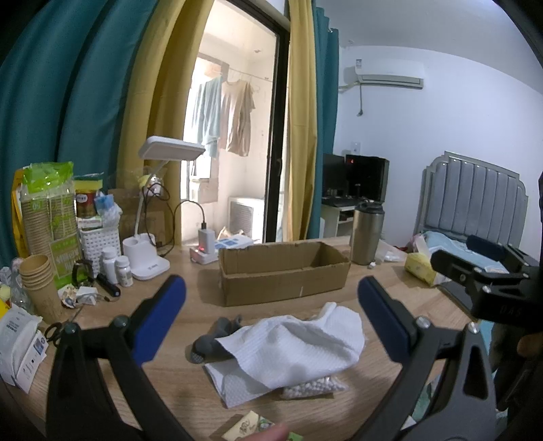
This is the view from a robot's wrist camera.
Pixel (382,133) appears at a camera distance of 75.0 inches.
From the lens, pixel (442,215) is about 63.6 inches away.
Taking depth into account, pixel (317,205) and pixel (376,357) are 45.5 inches apart.
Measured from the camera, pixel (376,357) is 9.2 inches away.
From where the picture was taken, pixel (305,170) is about 46.4 inches away.
